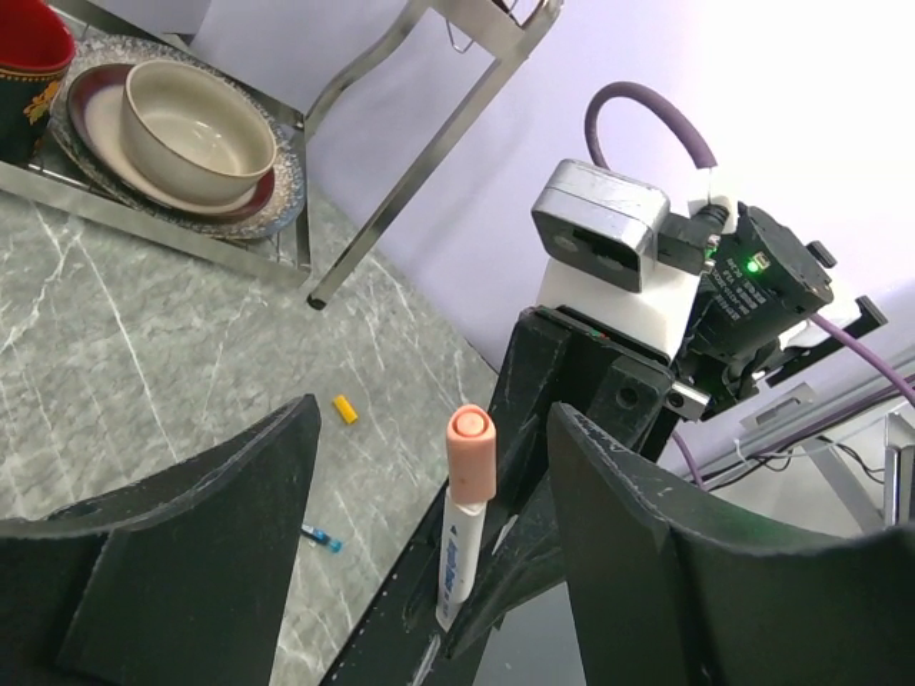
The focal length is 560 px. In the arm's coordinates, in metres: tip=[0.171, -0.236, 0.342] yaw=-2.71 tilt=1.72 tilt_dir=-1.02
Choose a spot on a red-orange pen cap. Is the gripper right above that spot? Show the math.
Red-orange pen cap: at (471, 455)
Spot straight below the gripper: below the picture
Offset right in the picture ≈ 0.011 m
Offset up in the picture ≈ -0.010 m, after correcting for the viewing angle (in raw pixels, the point is above the landing spot)
Picture right, in the arm's axes = (cos(yaw), sin(yaw)) = (cos(-2.71), sin(-2.71)) = (-0.908, -0.418)
Picture up, in the arm's axes = (-sin(yaw), cos(yaw)) = (0.418, -0.908)
Move = offset right × picture right + offset up × picture up = 0.011 × (-0.908, -0.418) + (-0.010) × (0.418, -0.908) = (-0.014, 0.004) m
Goal = tip + move = (0.171, -0.236) + (-0.014, 0.004) = (0.157, -0.232) m
Distance to move = √((-0.014)² + 0.004²) = 0.015 m
Lined up (within 0.02 m)? 0.015 < 0.02, so yes
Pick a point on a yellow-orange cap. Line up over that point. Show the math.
Yellow-orange cap: at (345, 410)
Spot straight below the gripper: below the picture
Offset right in the picture ≈ 0.110 m
Offset up in the picture ≈ 0.302 m
Picture right, in the arm's axes = (cos(yaw), sin(yaw)) = (cos(-2.71), sin(-2.71)) = (-0.908, -0.418)
Picture up, in the arm's axes = (-sin(yaw), cos(yaw)) = (0.418, -0.908)
Move = offset right × picture right + offset up × picture up = 0.110 × (-0.908, -0.418) + 0.302 × (0.418, -0.908) = (0.026, -0.320) m
Goal = tip + move = (0.171, -0.236) + (0.026, -0.320) = (0.197, -0.556) m
Distance to move = √(0.026² + (-0.320)²) = 0.321 m
Lined up before the move (within 0.02 m)? 0.321 ≥ 0.02, so no
